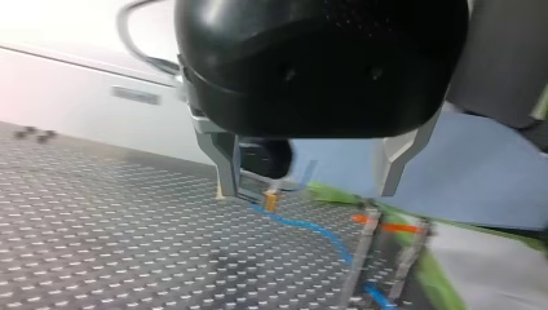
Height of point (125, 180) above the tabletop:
0.0cm
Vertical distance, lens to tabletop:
23.3cm
